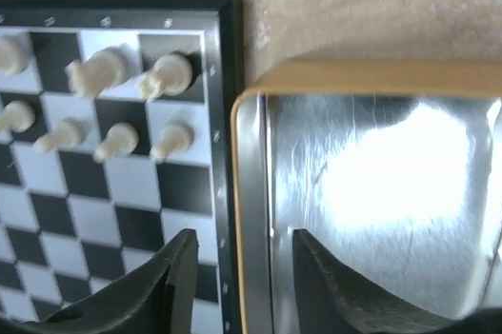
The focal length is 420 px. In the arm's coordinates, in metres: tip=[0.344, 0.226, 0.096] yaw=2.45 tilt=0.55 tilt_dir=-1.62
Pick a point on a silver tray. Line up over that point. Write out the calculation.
Silver tray: at (418, 179)
Spot straight below the gripper: (293, 165)
Offset right in the image ~ 0.060 m
Offset up in the image ~ -0.001 m
Image right, in the arm's axes = (cos(yaw), sin(yaw)) = (cos(2.45), sin(2.45)) = (-0.770, 0.638)
Image up, in the arm's axes = (-sin(yaw), cos(yaw)) = (-0.638, -0.770)
Move = offset right * image right + offset up * image up = 0.060 * (-0.770, 0.638) + (-0.001) * (-0.638, -0.770) = (-0.046, 0.039) m
Goal = tip + move = (0.344, 0.226) + (-0.046, 0.039) = (0.298, 0.265) m
Length of the move = sqrt((-0.046)**2 + 0.039**2) = 0.060 m
Lined up before moving (within 0.02 m)? 0.060 >= 0.02, so no
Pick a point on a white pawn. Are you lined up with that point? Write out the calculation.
White pawn: at (121, 140)
Spot straight below the gripper: (293, 165)
Offset right in the image ~ -0.084 m
Offset up in the image ~ 0.011 m
Image right, in the arm's axes = (cos(yaw), sin(yaw)) = (cos(2.45), sin(2.45)) = (-0.770, 0.638)
Image up, in the arm's axes = (-sin(yaw), cos(yaw)) = (-0.638, -0.770)
Move = offset right * image right + offset up * image up = -0.084 * (-0.770, 0.638) + 0.011 * (-0.638, -0.770) = (0.058, -0.062) m
Goal = tip + move = (0.344, 0.226) + (0.058, -0.062) = (0.402, 0.164) m
Length of the move = sqrt(0.058**2 + (-0.062)**2) = 0.085 m
Lined up (within 0.02 m)? 0.085 >= 0.02, so no
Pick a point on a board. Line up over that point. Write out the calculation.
Board: at (34, 224)
Spot straight below the gripper: (293, 165)
Offset right in the image ~ -0.167 m
Offset up in the image ~ -0.059 m
Image right, in the arm's axes = (cos(yaw), sin(yaw)) = (cos(2.45), sin(2.45)) = (-0.770, 0.638)
Image up, in the arm's axes = (-sin(yaw), cos(yaw)) = (-0.638, -0.770)
Move = offset right * image right + offset up * image up = -0.167 * (-0.770, 0.638) + (-0.059) * (-0.638, -0.770) = (0.166, -0.061) m
Goal = tip + move = (0.344, 0.226) + (0.166, -0.061) = (0.510, 0.165) m
Length of the move = sqrt(0.166**2 + (-0.061)**2) = 0.177 m
Lined up before moving (within 0.02 m)? 0.177 >= 0.02, so no
